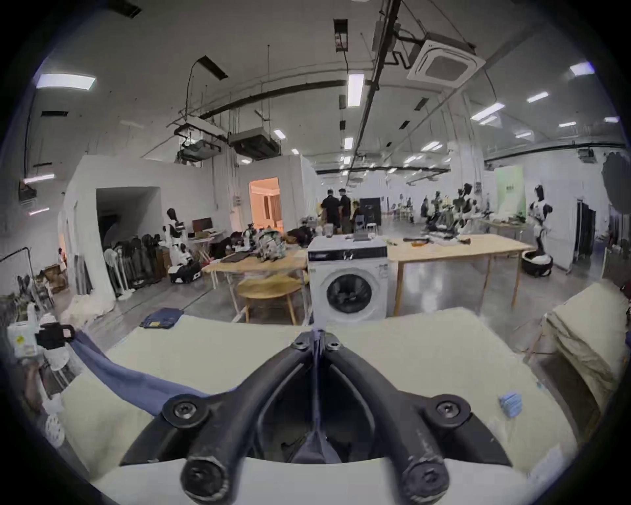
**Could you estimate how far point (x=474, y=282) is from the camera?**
Around 223.5 cm

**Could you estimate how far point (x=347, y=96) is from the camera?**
Around 289.3 cm

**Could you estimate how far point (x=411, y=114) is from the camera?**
Around 600.5 cm

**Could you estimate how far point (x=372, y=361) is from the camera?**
Around 62.0 cm

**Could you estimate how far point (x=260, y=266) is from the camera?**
Around 151.1 cm

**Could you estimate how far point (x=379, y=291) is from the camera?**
Around 136.4 cm

